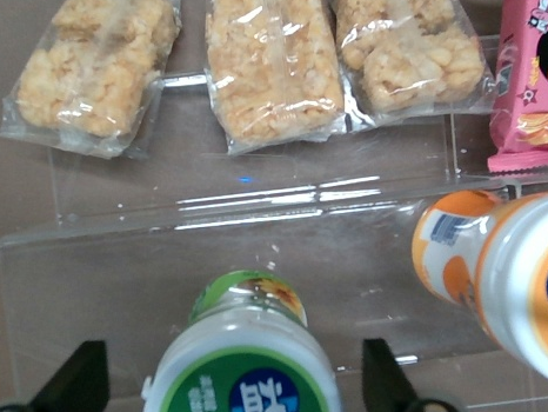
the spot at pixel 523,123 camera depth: 0.227 metres
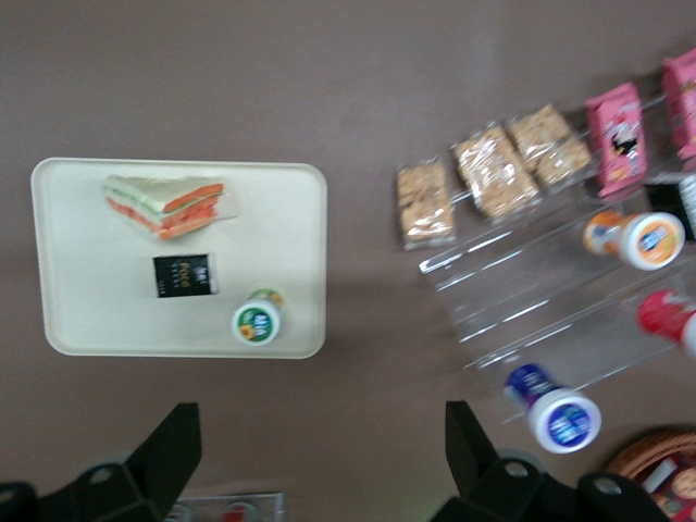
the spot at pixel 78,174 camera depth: 0.545 metres
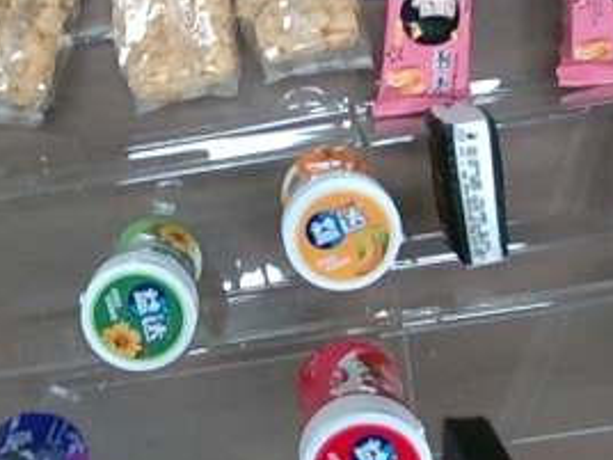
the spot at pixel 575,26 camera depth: 0.496 metres
